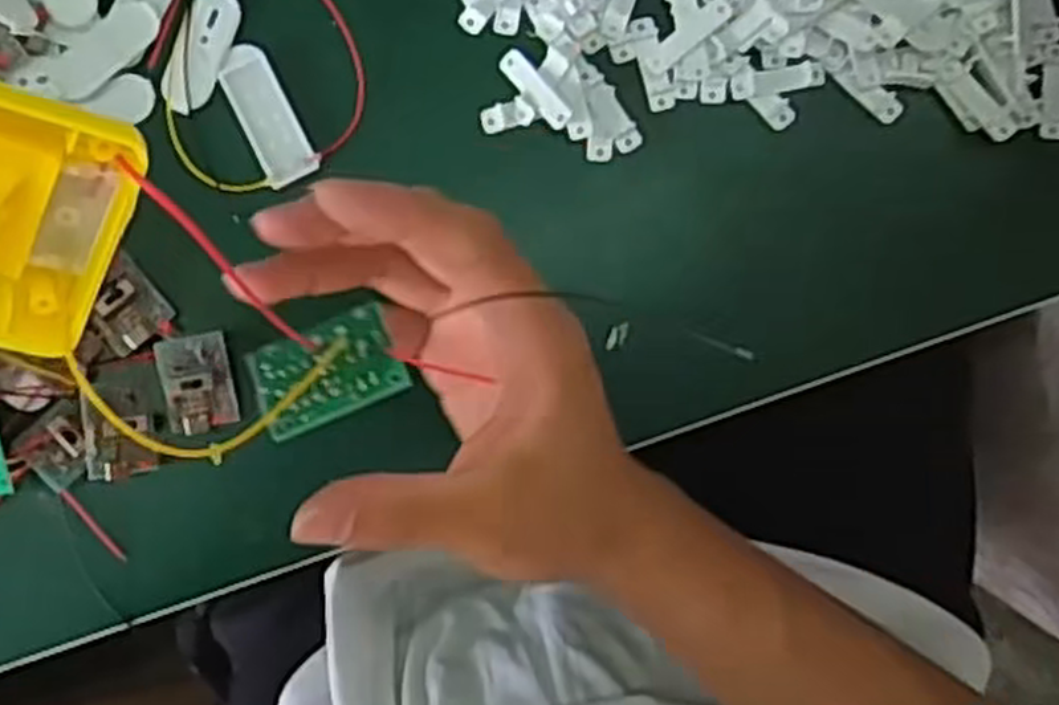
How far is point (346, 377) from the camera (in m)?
0.257
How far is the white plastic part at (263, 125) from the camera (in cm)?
41.4
